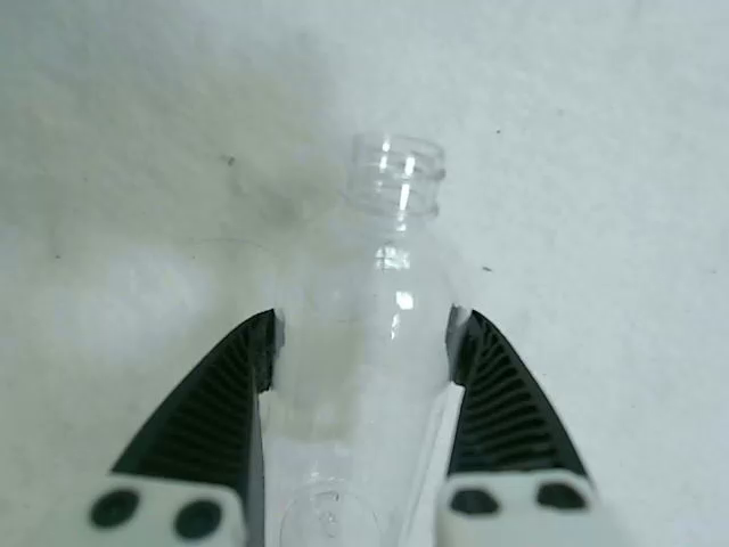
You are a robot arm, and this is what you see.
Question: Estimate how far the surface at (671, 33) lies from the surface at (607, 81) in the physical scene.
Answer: 21 millimeters or so.

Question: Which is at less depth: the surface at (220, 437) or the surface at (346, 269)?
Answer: That's the surface at (220, 437).

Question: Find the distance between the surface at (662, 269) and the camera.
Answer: I'd estimate 161 millimeters.

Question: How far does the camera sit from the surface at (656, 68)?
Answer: Its depth is about 141 millimeters.

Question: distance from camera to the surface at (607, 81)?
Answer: Approximately 140 millimeters.

